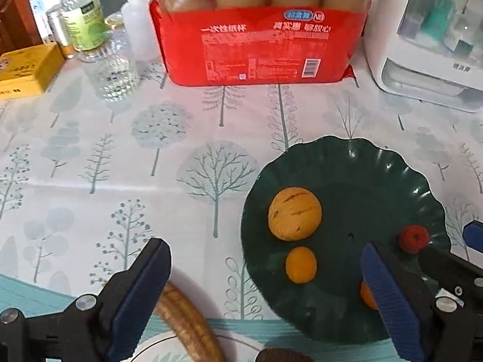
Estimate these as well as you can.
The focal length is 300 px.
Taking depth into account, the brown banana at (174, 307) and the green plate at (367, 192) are 25.3 cm apart.
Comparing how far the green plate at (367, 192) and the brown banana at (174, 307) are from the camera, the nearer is the brown banana.
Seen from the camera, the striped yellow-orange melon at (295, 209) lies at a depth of 27.7 cm.
